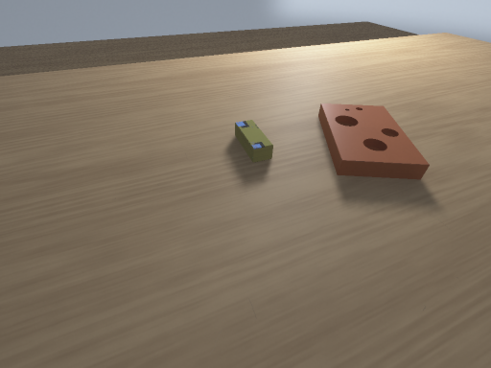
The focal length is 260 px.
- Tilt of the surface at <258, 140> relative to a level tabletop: 0 degrees
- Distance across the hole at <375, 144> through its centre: 32 millimetres
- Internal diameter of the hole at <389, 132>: 24 millimetres
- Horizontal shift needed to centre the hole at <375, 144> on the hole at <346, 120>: 71 millimetres
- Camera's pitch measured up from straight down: 48 degrees
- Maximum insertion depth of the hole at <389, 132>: 7 millimetres
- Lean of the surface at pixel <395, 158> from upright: 88 degrees
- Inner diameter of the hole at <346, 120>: 35 millimetres
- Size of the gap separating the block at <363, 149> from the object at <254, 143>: 86 millimetres
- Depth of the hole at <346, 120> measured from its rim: 12 millimetres
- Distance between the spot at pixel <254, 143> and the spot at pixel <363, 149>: 147 millimetres
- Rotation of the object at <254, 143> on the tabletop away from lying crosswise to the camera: 69 degrees
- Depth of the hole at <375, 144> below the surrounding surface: 13 millimetres
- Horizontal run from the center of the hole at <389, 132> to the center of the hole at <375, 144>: 49 millimetres
